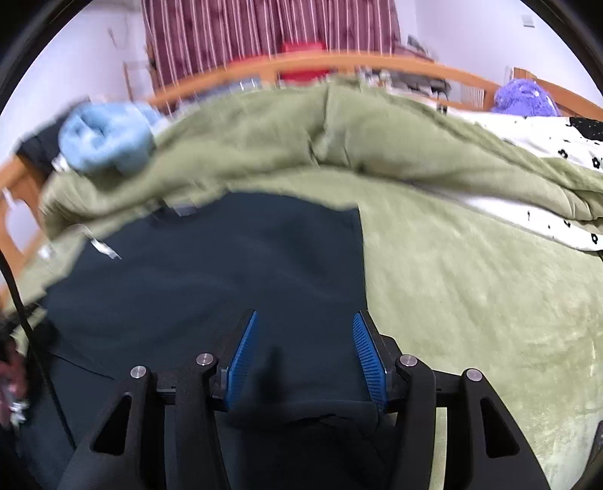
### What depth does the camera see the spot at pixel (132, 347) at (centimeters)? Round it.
I'd estimate 18 centimeters.

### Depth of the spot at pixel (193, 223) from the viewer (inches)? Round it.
Approximately 12 inches.

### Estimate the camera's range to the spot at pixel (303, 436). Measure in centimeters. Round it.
It's about 12 centimeters away.

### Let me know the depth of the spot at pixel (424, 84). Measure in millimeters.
Roughly 1255 millimeters.

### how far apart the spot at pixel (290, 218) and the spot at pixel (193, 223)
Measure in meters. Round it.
Roughly 0.15 meters.

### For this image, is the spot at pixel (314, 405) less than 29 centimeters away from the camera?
yes

